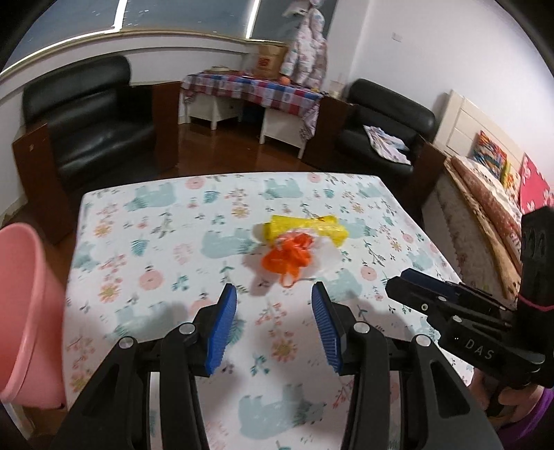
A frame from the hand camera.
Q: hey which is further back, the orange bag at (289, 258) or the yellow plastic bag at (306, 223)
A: The yellow plastic bag
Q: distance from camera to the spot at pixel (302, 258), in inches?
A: 7.0 in
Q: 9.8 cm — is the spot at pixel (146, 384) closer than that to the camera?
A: Yes
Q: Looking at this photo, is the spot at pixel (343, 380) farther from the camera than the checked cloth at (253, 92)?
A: No
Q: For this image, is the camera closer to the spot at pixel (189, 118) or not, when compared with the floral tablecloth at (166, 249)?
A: No
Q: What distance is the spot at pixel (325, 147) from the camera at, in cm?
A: 136.5 cm
